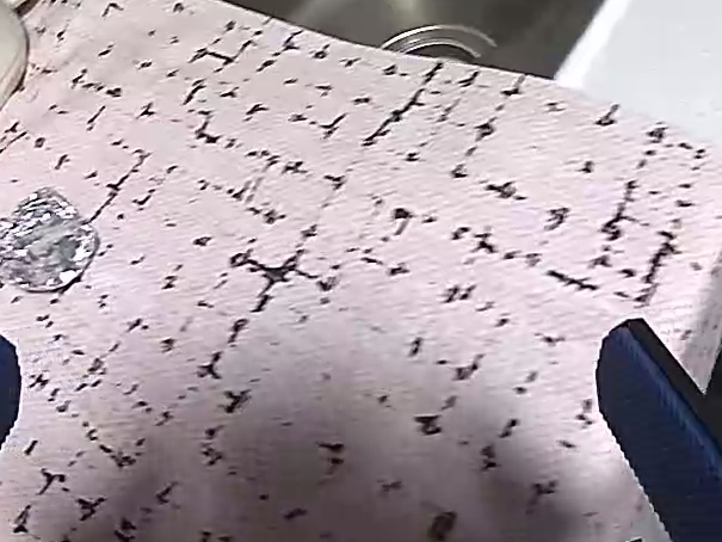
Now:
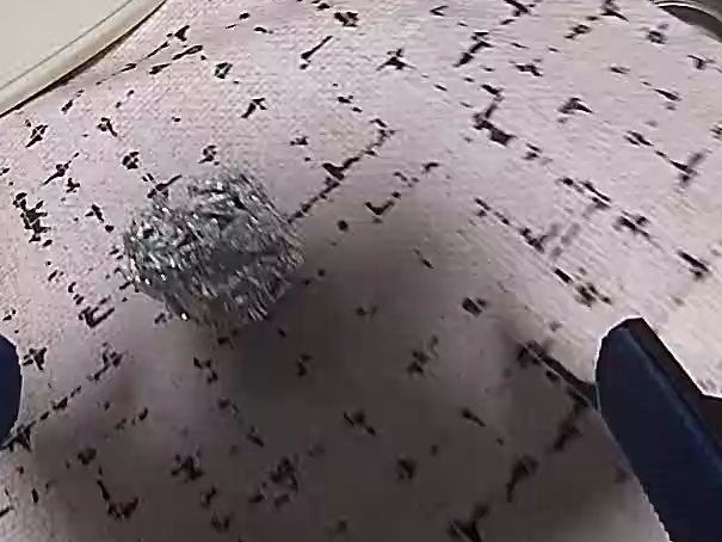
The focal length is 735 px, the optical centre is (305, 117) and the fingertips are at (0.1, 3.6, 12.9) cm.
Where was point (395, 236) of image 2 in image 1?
[152, 215]
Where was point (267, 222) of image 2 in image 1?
[74, 224]
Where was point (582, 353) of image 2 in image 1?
[270, 251]
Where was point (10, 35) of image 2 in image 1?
out of view
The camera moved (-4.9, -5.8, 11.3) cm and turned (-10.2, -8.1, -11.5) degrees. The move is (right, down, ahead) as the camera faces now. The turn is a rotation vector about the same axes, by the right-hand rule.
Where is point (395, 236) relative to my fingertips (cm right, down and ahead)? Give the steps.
Match in image 1: (152, 215)
Lens distortion: small
Corrected for the turn = (152, 215) rotated by (10.2, 8.1, 11.5) degrees = (255, 62)
Parallax in y = 62 - 236 = -174 px
Pixels from centre = 62 - 117 = -55 px
Depth = (focal length · move down - pixels from centre · move ahead) / parallax = (735 · (-5.8) - (-55) · 11.3) / (-174) = (-4263 - (-621.5)) / (-174) = -3641.5 / (-174) = 20.9 cm
Right of the camera = (x - centre x) · depth / focal length = (395 - 305) · 20.9 / 735 = 2.6 cm
Down from the camera = (y - centre y) · depth / focal length = (236 - 117) · 20.9 / 735 = 3.4 cm
Offset = (right, down, depth) - fingertips = (2.6, 3.4, 20.9) - (0.1, 3.6, 12.9) = (2.5, -0.2, 8.0) cm
Would closing now pinch that exact spot? no
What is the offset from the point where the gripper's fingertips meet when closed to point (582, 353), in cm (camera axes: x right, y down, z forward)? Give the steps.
Match in image 1: (270, 251)
Lens distortion: too large to triangulate
Estimated depth ≈ 17.0 cm
Right of the camera ≈ 7.0 cm
Down from the camera ≈ 6.0 cm
Offset = (right, down, depth) - fingertips = (7.0, 6.0, 17.0) - (0.1, 3.6, 12.9) = (6.9, 2.4, 4.1) cm
Would closing now pinch that exact spot? no
